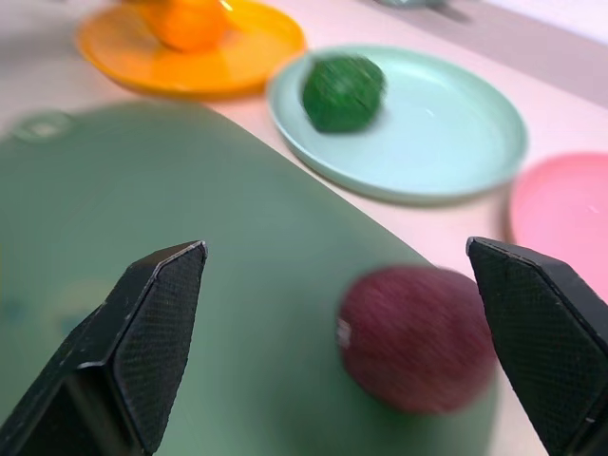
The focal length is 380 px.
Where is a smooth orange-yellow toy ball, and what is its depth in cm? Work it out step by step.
Location: (188, 26)
Edge pixels: (148, 26), (227, 26)
Size in the image = 227 - 148 = 79 px
Physical size ≈ 7.5 cm
Depth = focal length * physical size / size in the image = 380 * 7.5 / 79 = 36.1 cm
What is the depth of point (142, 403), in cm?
6.4
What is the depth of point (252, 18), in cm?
38.8
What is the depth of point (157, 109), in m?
0.286
